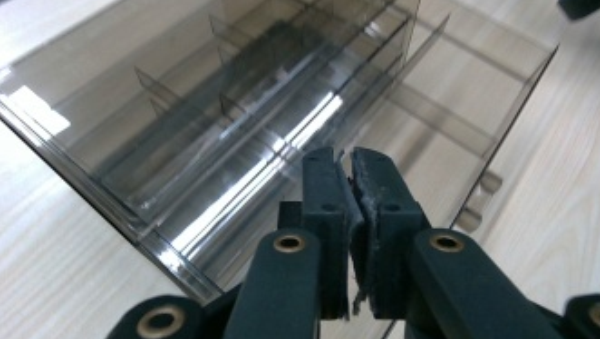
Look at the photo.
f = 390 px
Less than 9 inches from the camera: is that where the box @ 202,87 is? No.
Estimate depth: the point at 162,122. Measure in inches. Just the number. 12
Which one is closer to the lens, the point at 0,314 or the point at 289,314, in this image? point at 289,314
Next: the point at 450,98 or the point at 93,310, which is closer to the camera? point at 93,310
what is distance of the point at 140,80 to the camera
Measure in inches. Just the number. 11
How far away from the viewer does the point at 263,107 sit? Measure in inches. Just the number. 7
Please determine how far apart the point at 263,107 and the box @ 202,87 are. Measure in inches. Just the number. 6
